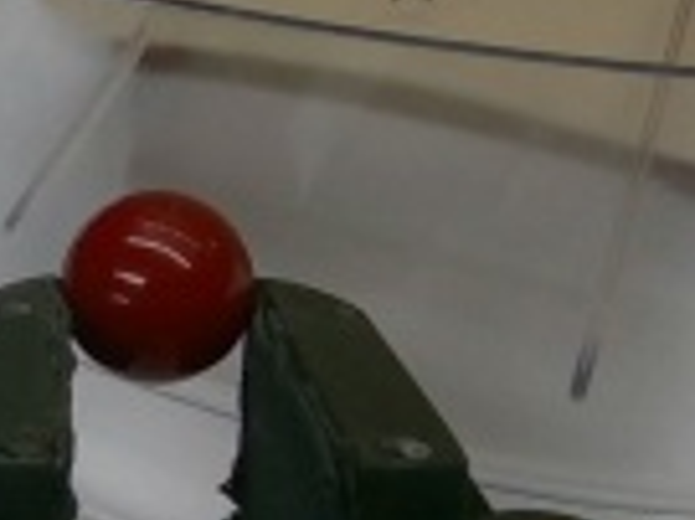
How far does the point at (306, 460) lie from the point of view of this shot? 85 millimetres
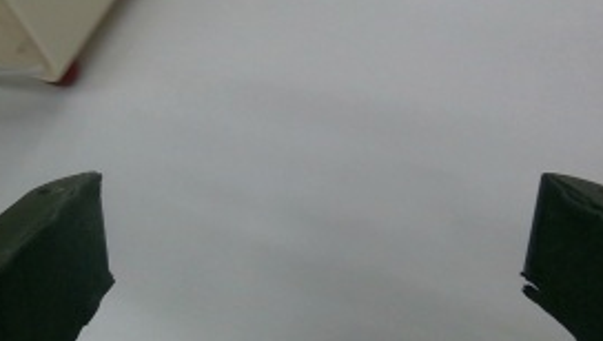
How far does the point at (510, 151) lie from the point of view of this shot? 176 millimetres
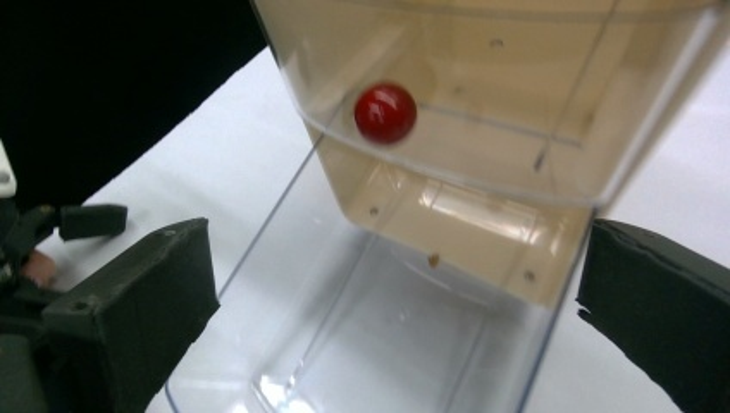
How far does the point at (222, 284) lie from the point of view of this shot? 241 millimetres
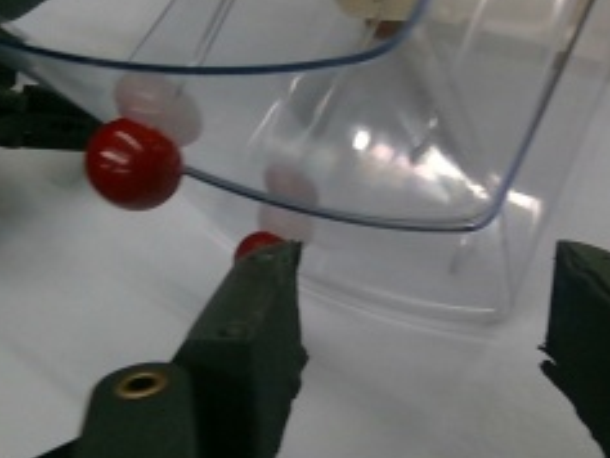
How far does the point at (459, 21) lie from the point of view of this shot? 242 millimetres
